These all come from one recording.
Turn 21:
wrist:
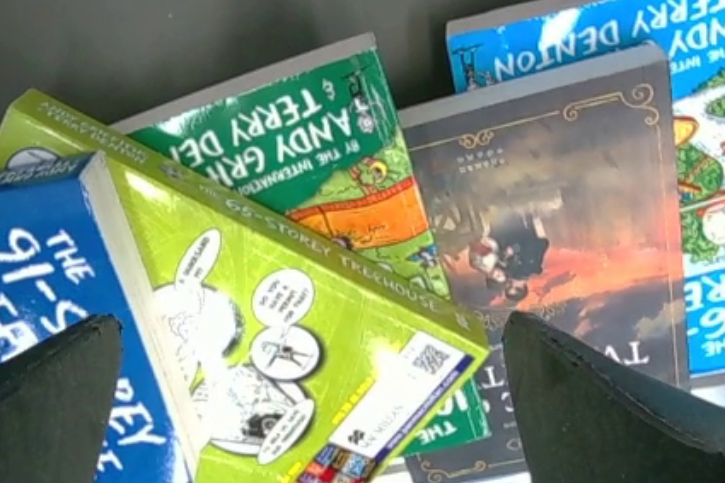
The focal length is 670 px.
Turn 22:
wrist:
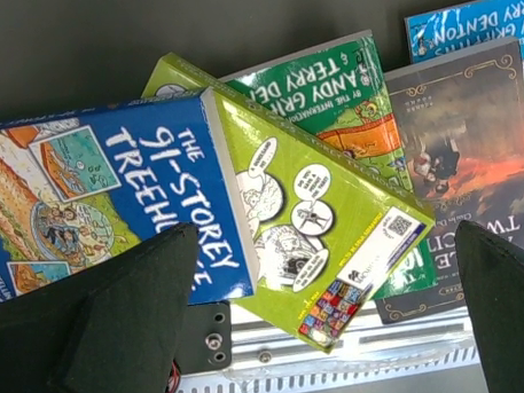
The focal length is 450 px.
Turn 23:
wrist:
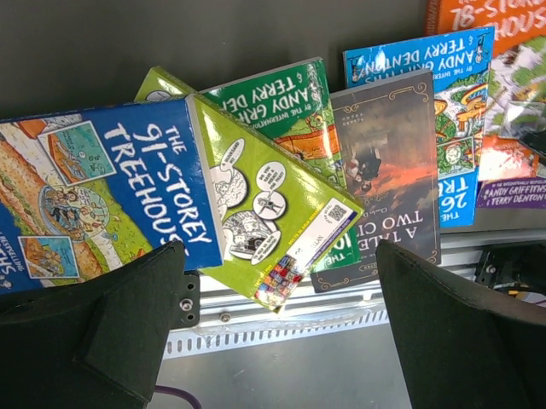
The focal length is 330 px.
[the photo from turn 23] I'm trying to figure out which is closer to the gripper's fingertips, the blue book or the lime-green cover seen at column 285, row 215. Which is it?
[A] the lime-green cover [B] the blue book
A
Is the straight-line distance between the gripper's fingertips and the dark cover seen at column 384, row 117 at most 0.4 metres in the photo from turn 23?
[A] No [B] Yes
B
